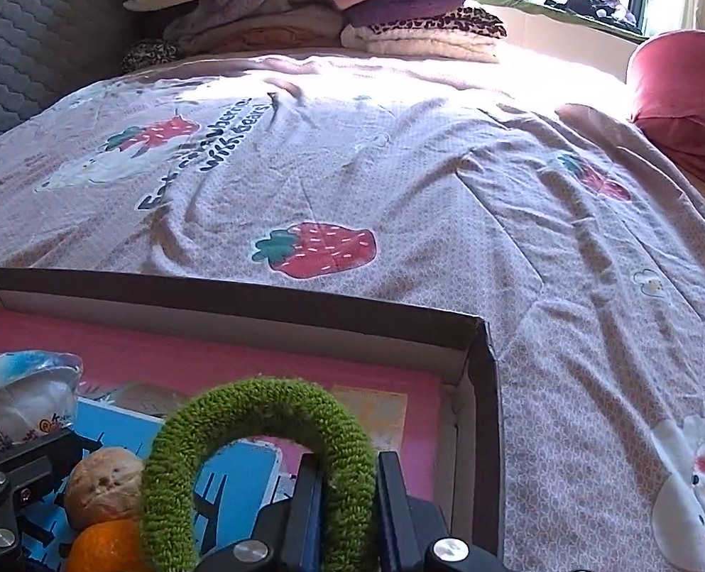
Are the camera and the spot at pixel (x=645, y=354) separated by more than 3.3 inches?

Yes.

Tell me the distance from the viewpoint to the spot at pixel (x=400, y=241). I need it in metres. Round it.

Maybe 0.27 metres.

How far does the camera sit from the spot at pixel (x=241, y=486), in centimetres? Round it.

Around 14 centimetres.

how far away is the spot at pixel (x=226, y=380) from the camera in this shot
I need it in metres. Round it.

The spot at pixel (x=226, y=380) sits about 0.18 metres away.

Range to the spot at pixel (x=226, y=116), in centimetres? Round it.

About 45 centimetres.

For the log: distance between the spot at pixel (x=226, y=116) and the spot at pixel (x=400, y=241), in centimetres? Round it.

Estimated: 30 centimetres.

